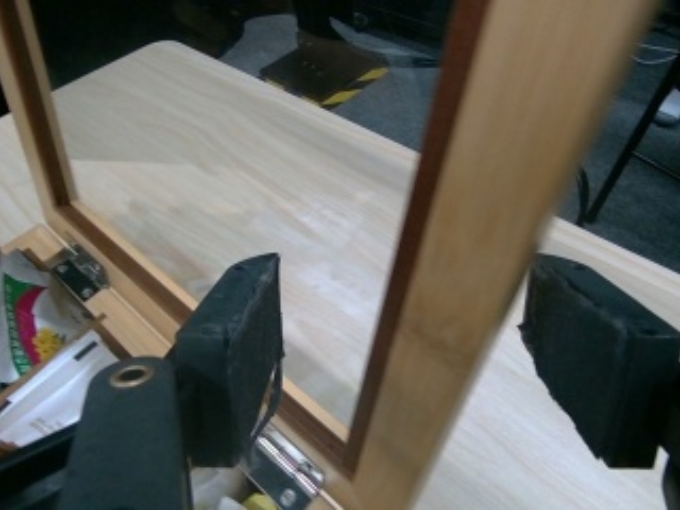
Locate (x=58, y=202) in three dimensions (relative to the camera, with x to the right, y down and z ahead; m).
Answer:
(-0.136, -0.025, 0.229)

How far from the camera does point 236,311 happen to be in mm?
77

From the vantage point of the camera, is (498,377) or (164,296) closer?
(164,296)

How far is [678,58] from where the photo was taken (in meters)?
0.83

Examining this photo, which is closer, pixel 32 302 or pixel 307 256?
pixel 32 302

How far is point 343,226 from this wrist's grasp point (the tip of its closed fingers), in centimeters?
21.6

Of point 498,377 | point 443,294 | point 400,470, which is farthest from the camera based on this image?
point 498,377

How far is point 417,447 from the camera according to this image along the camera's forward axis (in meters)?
0.11

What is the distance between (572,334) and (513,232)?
24 mm

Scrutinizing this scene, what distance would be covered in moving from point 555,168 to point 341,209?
0.27 m

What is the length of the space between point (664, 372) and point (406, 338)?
0.156 feet

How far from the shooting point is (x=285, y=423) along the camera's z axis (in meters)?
0.16

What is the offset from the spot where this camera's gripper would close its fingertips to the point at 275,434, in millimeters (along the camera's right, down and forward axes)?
(-37, 54, 51)

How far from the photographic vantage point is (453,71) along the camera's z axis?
0.07m

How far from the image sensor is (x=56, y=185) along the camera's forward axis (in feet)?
0.73

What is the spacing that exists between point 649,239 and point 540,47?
1239mm

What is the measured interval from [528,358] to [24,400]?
24.1 centimetres

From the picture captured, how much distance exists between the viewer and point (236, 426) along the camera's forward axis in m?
0.07

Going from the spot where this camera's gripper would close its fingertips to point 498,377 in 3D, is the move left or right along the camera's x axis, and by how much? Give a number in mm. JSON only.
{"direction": "right", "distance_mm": 73}

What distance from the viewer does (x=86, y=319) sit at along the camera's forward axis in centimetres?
22.1

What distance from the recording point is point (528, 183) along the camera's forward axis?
6.8 cm

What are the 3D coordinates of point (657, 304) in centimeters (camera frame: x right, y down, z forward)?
(19.2, 3.0, 26.7)

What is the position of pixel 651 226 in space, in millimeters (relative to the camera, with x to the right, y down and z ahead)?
(765, -70, 1090)

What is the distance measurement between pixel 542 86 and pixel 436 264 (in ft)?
0.12

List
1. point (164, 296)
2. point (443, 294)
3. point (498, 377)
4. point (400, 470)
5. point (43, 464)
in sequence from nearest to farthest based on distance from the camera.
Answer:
point (43, 464) → point (443, 294) → point (400, 470) → point (164, 296) → point (498, 377)

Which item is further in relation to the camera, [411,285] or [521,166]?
[411,285]

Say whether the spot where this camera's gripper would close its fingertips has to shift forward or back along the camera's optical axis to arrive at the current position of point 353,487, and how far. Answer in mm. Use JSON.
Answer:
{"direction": "forward", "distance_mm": 31}
